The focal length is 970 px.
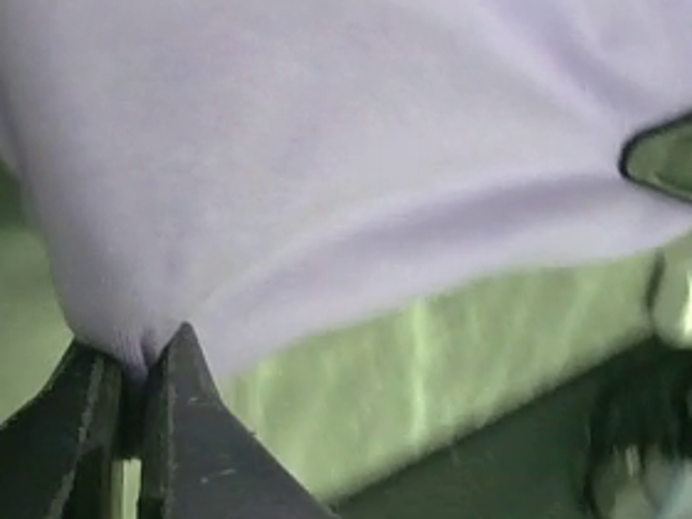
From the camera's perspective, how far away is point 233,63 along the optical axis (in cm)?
20.3

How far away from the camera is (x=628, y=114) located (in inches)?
11.86

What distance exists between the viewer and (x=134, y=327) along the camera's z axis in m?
0.133

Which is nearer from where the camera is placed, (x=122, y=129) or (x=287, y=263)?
(x=122, y=129)

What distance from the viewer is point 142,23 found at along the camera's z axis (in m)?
0.182

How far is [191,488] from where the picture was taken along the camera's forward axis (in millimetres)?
82

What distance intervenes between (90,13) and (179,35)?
0.023 meters

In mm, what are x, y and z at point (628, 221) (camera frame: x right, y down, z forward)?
(87, -12, 320)

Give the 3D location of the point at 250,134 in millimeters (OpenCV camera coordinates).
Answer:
(-21, -27, 209)

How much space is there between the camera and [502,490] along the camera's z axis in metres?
0.429

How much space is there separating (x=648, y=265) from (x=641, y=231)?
5.64 inches

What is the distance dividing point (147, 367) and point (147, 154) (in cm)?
7.4

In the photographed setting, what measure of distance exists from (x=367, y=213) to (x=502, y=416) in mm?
189

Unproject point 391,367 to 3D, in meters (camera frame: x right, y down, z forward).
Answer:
(0.014, 0.035, 0.325)

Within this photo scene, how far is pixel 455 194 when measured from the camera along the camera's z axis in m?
0.265

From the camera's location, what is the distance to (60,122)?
166 millimetres

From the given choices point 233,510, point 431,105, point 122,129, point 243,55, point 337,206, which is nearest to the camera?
point 233,510

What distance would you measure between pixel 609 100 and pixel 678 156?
0.083 ft

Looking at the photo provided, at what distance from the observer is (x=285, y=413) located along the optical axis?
288mm

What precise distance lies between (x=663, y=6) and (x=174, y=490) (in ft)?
0.985

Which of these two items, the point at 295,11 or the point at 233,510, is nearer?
the point at 233,510

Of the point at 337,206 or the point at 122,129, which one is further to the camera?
the point at 337,206

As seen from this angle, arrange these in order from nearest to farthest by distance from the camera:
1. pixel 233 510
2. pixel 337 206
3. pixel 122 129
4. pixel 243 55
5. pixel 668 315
pixel 233 510 < pixel 122 129 < pixel 243 55 < pixel 337 206 < pixel 668 315
